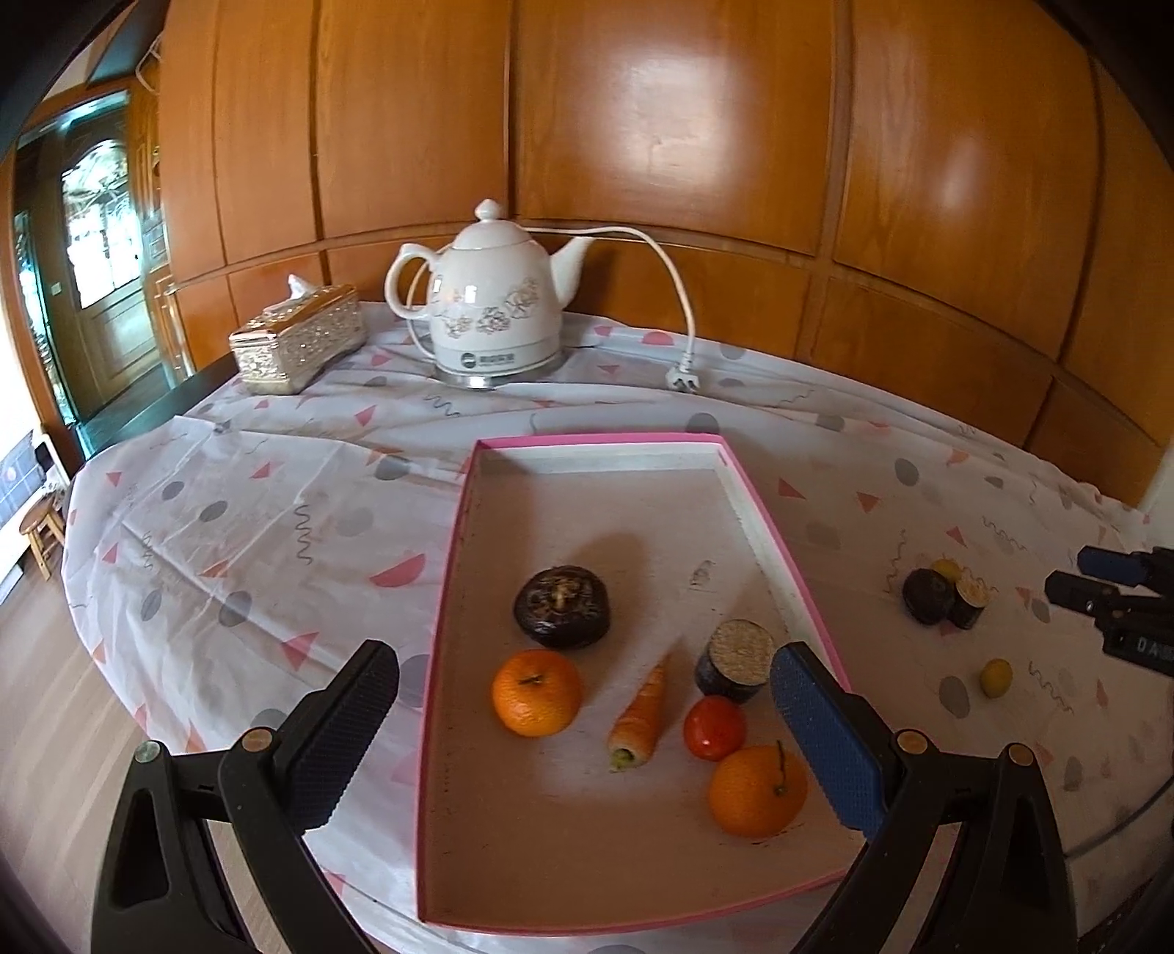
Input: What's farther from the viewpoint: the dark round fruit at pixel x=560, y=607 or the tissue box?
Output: the tissue box
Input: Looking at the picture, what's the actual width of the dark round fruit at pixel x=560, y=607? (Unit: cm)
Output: about 4.6 centimetres
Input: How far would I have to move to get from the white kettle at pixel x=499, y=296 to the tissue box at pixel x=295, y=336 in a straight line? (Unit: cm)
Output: about 27.6 centimetres
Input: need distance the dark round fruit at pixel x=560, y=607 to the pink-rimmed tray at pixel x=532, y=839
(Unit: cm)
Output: about 11.0 centimetres
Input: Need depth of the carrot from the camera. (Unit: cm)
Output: about 16.7 centimetres
